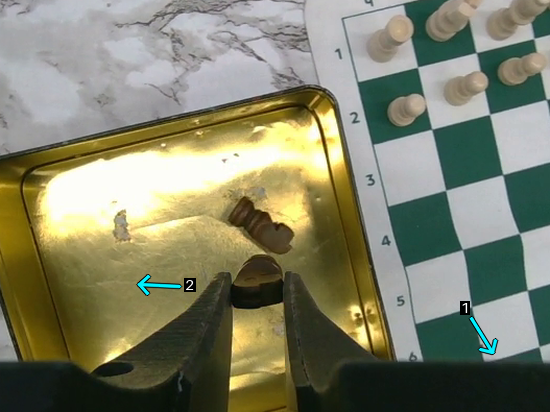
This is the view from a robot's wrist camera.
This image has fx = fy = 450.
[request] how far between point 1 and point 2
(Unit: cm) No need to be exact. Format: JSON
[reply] {"answer_cm": 22}
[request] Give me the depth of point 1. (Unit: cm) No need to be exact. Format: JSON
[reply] {"answer_cm": 27}
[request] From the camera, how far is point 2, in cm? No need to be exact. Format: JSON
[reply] {"answer_cm": 25}
